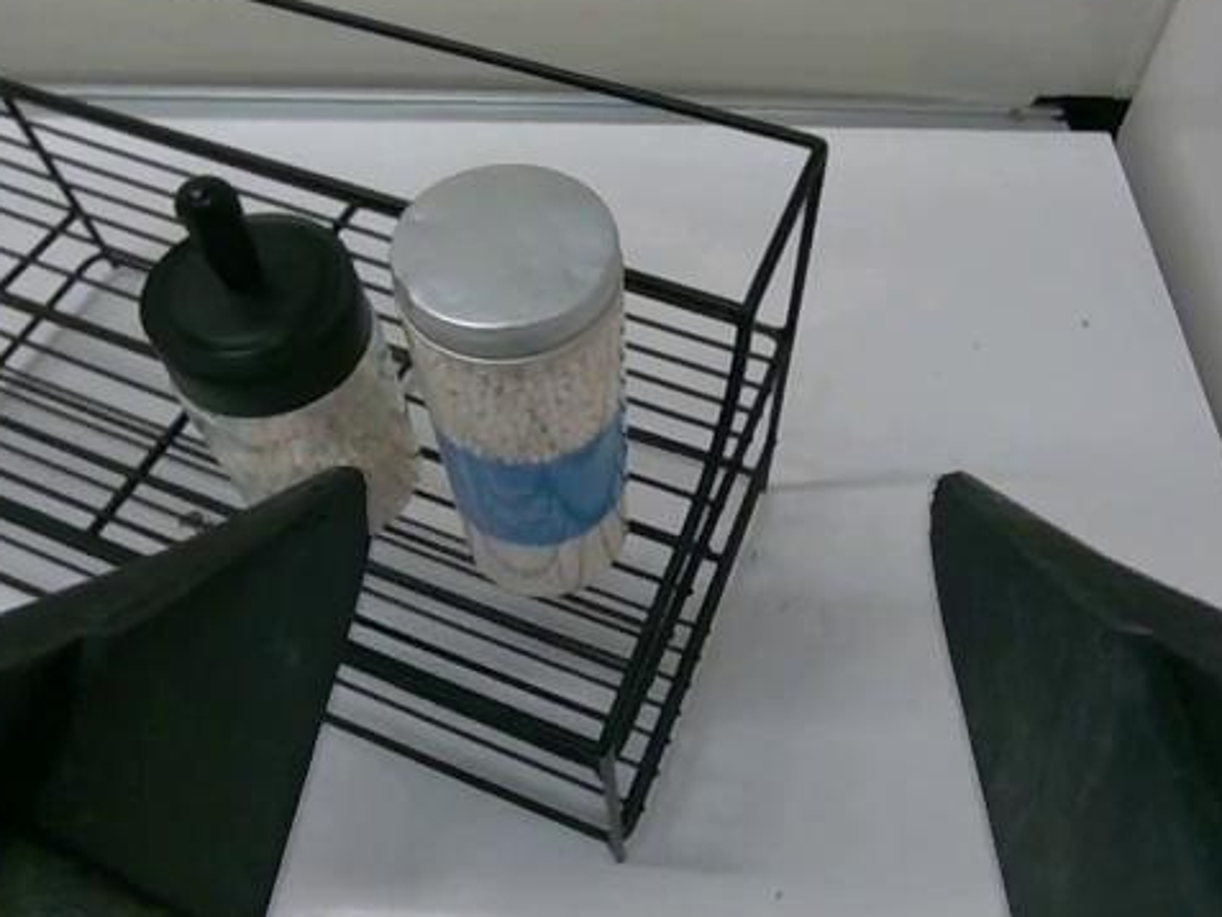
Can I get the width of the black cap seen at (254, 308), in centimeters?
6.4 centimeters
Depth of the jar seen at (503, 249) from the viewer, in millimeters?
247 millimeters
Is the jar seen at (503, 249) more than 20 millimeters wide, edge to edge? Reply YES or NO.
YES
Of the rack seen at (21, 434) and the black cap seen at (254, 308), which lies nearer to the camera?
the black cap
